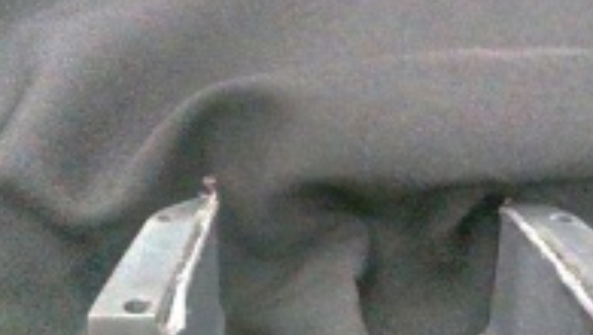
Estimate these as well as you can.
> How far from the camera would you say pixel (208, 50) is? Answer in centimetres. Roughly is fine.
13 cm
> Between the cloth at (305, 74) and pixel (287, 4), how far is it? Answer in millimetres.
25 mm
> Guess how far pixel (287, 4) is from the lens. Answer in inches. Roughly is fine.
6 in
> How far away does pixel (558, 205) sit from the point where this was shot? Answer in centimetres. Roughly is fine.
11 cm
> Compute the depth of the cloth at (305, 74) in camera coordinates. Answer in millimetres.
124 mm
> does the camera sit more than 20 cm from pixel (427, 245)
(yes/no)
No
